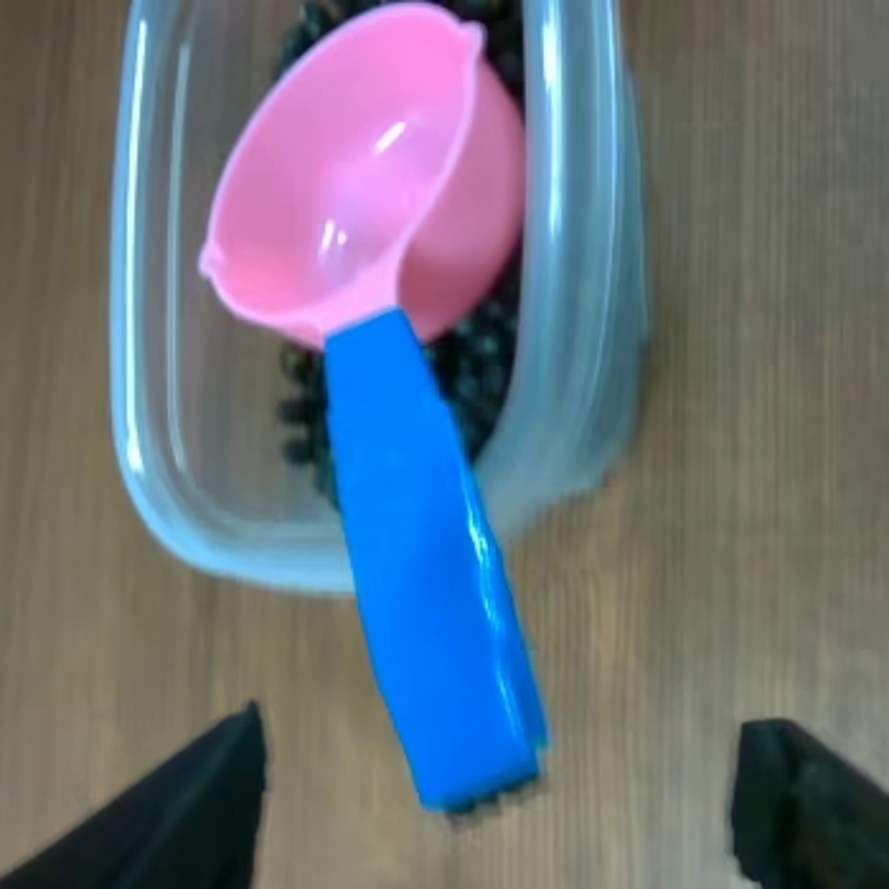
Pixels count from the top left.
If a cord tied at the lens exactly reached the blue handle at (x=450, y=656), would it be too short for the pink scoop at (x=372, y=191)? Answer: yes
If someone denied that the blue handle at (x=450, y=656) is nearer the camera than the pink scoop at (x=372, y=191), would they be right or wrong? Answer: wrong
